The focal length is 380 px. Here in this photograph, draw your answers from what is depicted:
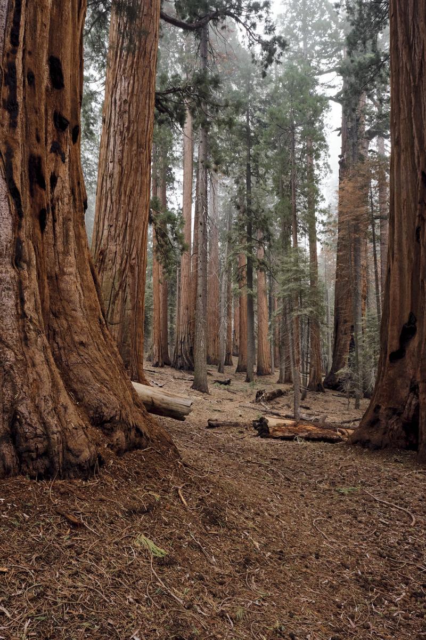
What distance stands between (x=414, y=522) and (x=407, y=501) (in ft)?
1.51

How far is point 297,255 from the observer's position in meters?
11.3

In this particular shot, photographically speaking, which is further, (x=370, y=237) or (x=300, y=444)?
(x=370, y=237)

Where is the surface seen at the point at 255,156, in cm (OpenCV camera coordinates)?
(191, -726, 1703)

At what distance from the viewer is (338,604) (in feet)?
7.42

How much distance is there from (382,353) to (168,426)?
11.3 feet

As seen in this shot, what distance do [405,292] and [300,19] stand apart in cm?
2904

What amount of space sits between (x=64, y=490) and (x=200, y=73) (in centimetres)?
988

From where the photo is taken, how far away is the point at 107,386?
2.86 metres

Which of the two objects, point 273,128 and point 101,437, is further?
point 273,128

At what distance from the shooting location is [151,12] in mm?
5633

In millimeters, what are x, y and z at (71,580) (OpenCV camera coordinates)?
(-615, 1131, 1664)

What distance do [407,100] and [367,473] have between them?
5303mm

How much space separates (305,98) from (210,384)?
1132 cm

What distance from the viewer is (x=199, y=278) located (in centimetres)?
1192

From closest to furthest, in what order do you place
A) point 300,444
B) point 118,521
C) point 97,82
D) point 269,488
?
point 118,521, point 269,488, point 300,444, point 97,82

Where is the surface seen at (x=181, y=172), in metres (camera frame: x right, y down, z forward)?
(-3.08, -14.61, 37.84)

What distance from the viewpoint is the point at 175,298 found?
27.0m

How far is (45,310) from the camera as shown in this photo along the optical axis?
267 centimetres

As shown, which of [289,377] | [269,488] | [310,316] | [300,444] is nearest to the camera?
[269,488]

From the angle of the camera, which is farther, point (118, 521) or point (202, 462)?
point (202, 462)

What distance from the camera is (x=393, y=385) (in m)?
5.46

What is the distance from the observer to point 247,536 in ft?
8.77
